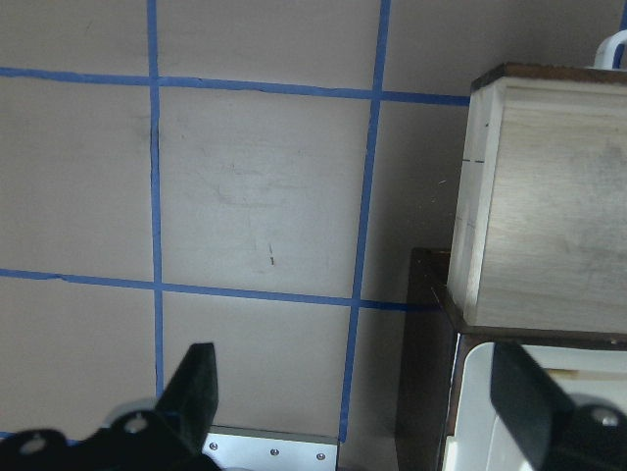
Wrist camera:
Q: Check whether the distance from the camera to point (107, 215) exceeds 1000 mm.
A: nope
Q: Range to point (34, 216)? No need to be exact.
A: 536 mm
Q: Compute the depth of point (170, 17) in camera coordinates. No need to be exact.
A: 474 mm
